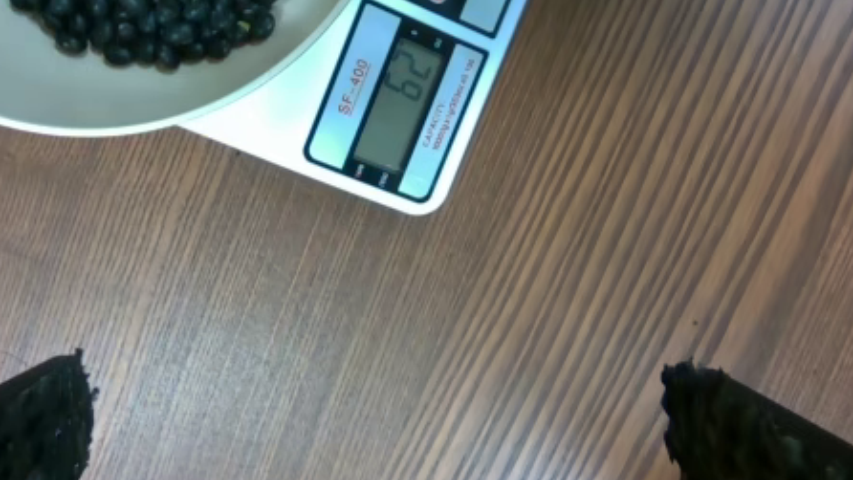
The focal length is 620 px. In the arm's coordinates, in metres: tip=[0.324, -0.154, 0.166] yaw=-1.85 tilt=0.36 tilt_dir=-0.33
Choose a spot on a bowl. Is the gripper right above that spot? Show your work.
Bowl: at (69, 98)
Where the gripper would land: (384, 213)
Gap right in the image ≈ -0.097 m
Gap up in the image ≈ 0.047 m
Image right, in the arm's axes = (cos(yaw), sin(yaw)) = (cos(-1.85), sin(-1.85)) = (-0.276, -0.961)
Image up, in the arm's axes = (-sin(yaw), cos(yaw)) = (0.961, -0.276)
Move = gap right × image right + gap up × image up = -0.097 × (-0.276, -0.961) + 0.047 × (0.961, -0.276) = (0.072, 0.080) m
Goal = tip + move = (0.324, -0.154) + (0.072, 0.080) = (0.396, -0.074) m
Length of the move = √(0.072² + 0.080²) = 0.108 m
Lined up (within 0.02 m)? 0.108 ≥ 0.02, so no
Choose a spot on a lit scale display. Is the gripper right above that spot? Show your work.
Lit scale display: at (412, 98)
Where the gripper would land: (384, 213)
Gap right in the image ≈ 0.011 m
Gap up in the image ≈ 0.050 m
Image right, in the arm's axes = (cos(yaw), sin(yaw)) = (cos(-1.85), sin(-1.85)) = (-0.276, -0.961)
Image up, in the arm's axes = (-sin(yaw), cos(yaw)) = (0.961, -0.276)
Move = gap right × image right + gap up × image up = 0.011 × (-0.276, -0.961) + 0.050 × (0.961, -0.276) = (0.045, -0.024) m
Goal = tip + move = (0.324, -0.154) + (0.045, -0.024) = (0.369, -0.178) m
Length of the move = √(0.045² + (-0.024)²) = 0.051 m
Lined up (within 0.02 m)? 0.051 ≥ 0.02, so no
